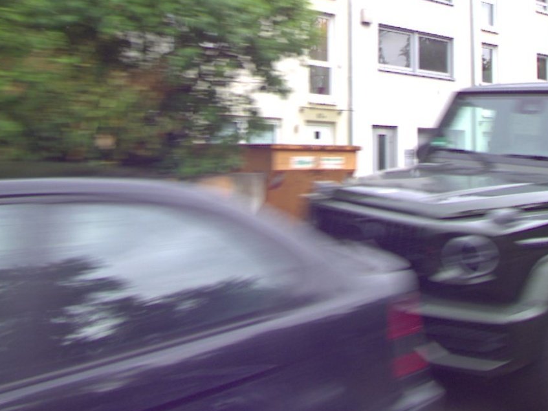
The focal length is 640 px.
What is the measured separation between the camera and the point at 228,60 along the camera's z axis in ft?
22.6

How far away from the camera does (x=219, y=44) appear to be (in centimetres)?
698

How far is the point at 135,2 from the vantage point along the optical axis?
22.3 feet

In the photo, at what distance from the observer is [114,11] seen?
7.42m

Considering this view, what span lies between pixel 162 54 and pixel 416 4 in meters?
13.1

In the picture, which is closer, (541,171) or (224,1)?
(541,171)

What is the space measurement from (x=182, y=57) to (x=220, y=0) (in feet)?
3.19

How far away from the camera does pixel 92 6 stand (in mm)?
6899

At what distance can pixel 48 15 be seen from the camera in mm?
6923

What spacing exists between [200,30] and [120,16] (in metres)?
1.14

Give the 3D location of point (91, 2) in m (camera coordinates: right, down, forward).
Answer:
(-2.03, -2.18, 6.98)

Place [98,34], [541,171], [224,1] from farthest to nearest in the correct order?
[98,34]
[224,1]
[541,171]

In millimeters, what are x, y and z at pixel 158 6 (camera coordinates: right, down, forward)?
(-1223, -2033, 6642)

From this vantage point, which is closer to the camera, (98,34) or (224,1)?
(224,1)

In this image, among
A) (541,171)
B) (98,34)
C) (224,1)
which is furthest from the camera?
(98,34)

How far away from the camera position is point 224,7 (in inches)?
259

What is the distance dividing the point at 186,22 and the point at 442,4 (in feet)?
49.0

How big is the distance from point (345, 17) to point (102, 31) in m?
10.8

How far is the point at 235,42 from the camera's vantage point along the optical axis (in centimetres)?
719

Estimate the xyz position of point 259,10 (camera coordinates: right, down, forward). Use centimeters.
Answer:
(-16, -210, 702)

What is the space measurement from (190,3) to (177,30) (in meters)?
0.33

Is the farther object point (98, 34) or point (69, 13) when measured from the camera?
point (98, 34)

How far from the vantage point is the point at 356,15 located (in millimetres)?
17314
